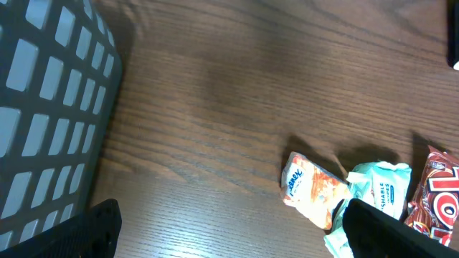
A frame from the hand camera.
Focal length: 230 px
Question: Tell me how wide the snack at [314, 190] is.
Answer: 58 mm.

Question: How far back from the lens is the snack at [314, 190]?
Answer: 218 mm.

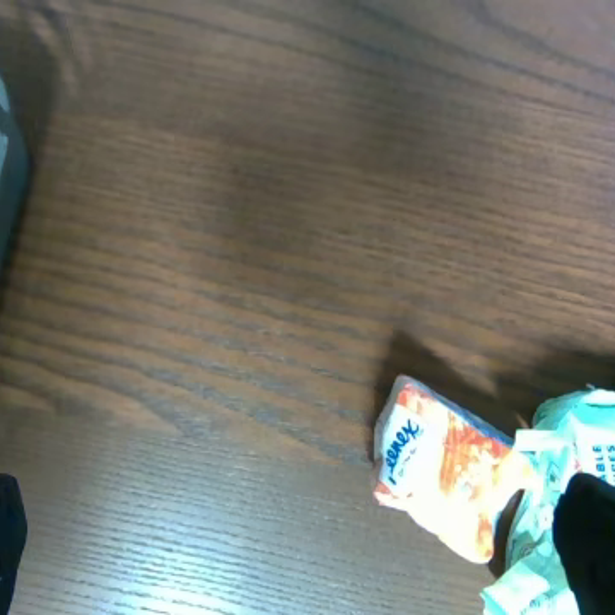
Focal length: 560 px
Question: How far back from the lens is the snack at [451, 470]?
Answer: 215 mm.

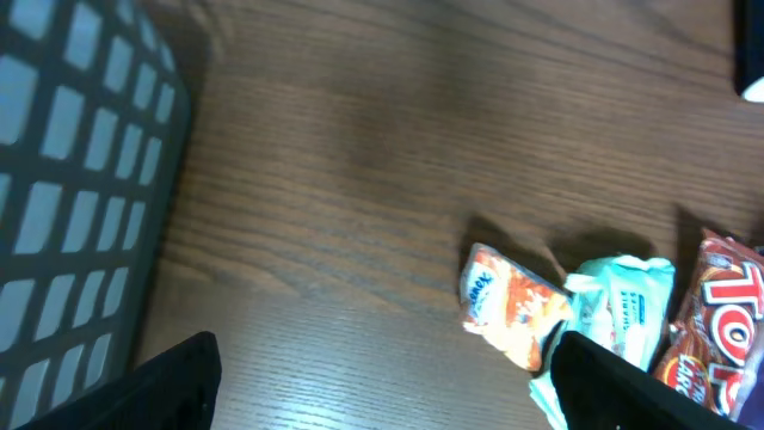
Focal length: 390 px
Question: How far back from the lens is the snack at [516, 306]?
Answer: 220 mm.

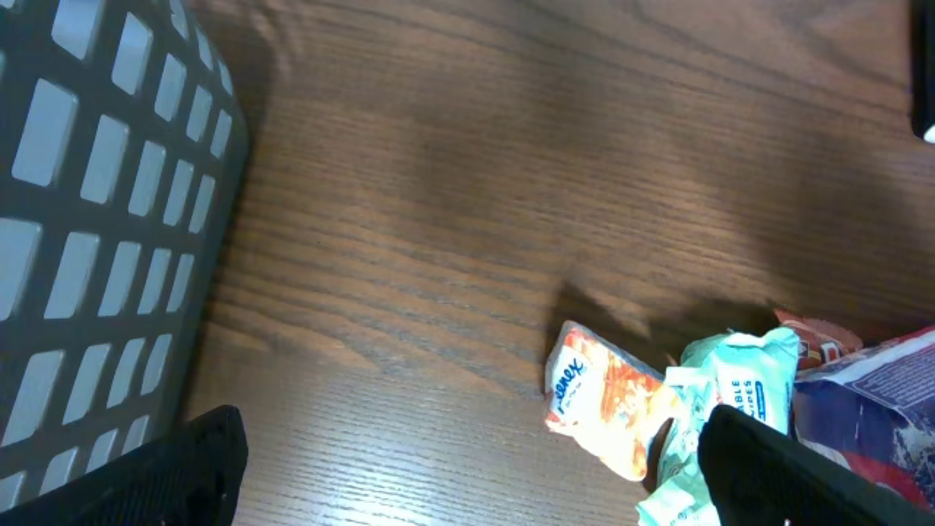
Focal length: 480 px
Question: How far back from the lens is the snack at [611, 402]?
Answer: 215 mm.

